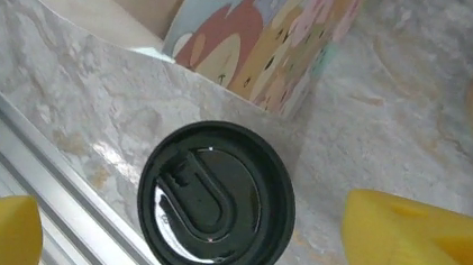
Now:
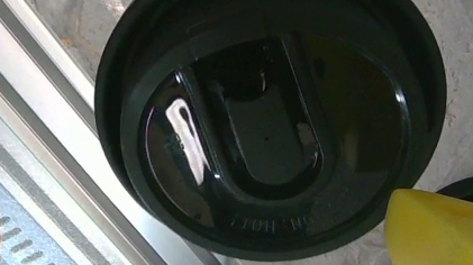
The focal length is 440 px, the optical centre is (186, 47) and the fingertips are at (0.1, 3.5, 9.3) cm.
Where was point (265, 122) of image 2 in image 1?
[197, 192]
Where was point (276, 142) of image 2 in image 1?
[204, 201]
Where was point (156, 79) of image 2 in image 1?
[150, 183]
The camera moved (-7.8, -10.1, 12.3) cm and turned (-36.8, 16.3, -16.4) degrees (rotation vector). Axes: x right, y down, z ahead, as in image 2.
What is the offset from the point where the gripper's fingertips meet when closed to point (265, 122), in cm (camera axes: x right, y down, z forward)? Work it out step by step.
Same point in image 1: (197, 192)
Lens distortion: small
Without the rotation = (197, 192) rotated by (36.8, -16.3, 16.4) degrees = (65, -122)
Disparity in y = -122 - 122 = -244 px
Pixels from centre = -122 - 47 = -169 px
Depth = (focal length · move down - pixels from centre · move ahead) / disparity = (440 · (-10.1) - (-169) · 12.3) / (-244) = (-4444 - (-2078.7)) / (-244) = -2365.3 / (-244) = 9.7 cm
Right of the camera = (x - centre x) · depth / focal length = (265 - 186) · 9.7 / 440 = 1.7 cm
Down from the camera = (y - centre y) · depth / focal length = (122 - 47) · 9.7 / 440 = 1.7 cm
Offset = (right, down, depth) - fingertips = (1.7, 1.7, 9.7) - (0.1, 3.5, 9.3) = (1.6, -1.8, 0.4) cm
Between the fingers? maybe
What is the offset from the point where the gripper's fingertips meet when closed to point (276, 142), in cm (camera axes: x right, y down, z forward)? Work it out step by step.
Same point in image 1: (204, 201)
Lens distortion: small
Without the rotation = (204, 201) rotated by (36.8, -16.3, 16.4) degrees = (71, -110)
Disparity in y = -110 - 142 = -252 px
Pixels from centre = -110 - 47 = -157 px
Depth = (focal length · move down - pixels from centre · move ahead) / disparity = (440 · (-10.1) - (-157) · 12.3) / (-252) = (-4444 - (-1931.1)) / (-252) = -2512.9 / (-252) = 10.0 cm
Right of the camera = (x - centre x) · depth / focal length = (276 - 186) · 10.0 / 440 = 2.0 cm
Down from the camera = (y - centre y) · depth / focal length = (142 - 47) · 10.0 / 440 = 2.2 cm
Offset = (right, down, depth) - fingertips = (2.0, 2.2, 10.0) - (0.1, 3.5, 9.3) = (1.9, -1.3, 0.7) cm
Between the fingers? maybe
